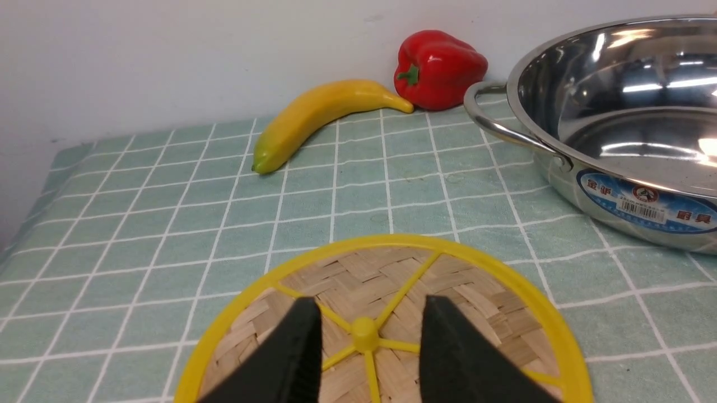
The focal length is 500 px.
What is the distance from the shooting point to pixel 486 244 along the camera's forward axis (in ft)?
1.093

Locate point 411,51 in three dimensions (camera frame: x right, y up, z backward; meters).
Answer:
(0.046, 0.143, -0.460)

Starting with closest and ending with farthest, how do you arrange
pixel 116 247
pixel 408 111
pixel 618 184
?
pixel 618 184, pixel 116 247, pixel 408 111

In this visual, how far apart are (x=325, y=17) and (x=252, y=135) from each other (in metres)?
0.130

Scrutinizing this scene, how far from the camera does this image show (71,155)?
1.635 feet

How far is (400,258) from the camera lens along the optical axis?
31.9cm

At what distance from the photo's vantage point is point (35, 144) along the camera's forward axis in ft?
1.673

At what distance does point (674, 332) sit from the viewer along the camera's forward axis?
26.2 centimetres

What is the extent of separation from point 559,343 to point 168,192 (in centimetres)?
32.2

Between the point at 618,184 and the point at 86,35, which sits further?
the point at 86,35

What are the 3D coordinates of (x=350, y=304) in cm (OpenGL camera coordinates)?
(-0.6, -5.6, -29.1)

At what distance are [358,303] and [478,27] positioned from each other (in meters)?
0.318

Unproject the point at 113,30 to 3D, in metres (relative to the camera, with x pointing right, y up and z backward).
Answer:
(-0.220, 0.158, -0.452)

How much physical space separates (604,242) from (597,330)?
75 millimetres

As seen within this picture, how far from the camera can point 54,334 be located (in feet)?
1.023

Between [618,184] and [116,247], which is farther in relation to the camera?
[116,247]

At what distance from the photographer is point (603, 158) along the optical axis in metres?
0.401

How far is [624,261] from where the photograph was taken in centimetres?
30.8

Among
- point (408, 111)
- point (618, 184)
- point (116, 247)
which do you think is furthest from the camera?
point (408, 111)

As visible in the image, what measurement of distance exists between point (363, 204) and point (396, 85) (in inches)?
6.16

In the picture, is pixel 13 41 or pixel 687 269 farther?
pixel 13 41

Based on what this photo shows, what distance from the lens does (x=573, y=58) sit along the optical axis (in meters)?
0.421

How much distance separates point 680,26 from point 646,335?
0.918 ft
